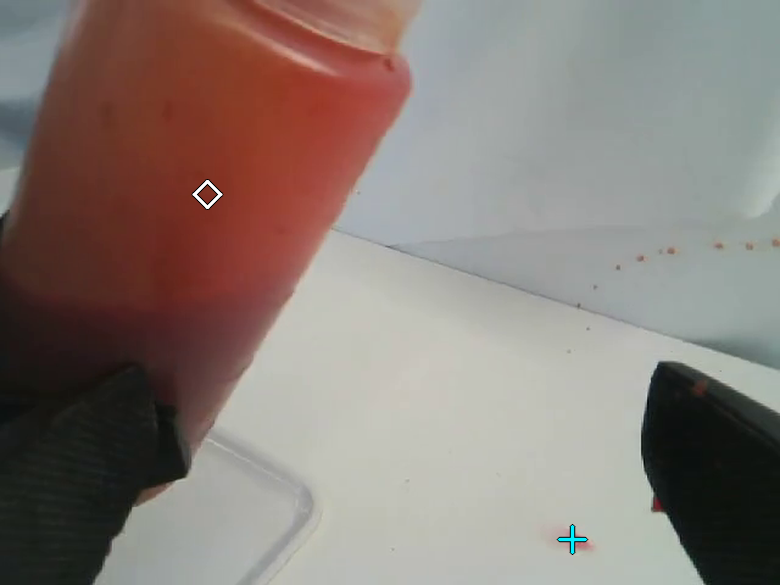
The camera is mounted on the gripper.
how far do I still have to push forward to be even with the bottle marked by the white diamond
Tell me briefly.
0.009 meters in the pointing direction.

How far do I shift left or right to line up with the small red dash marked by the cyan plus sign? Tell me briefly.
Close to 0.123 meters to the right.

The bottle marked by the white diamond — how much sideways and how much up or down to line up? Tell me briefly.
Just 0.035 meters to the left and 0.047 meters up.

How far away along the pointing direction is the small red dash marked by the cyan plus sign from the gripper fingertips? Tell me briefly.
It's 0.213 meters.

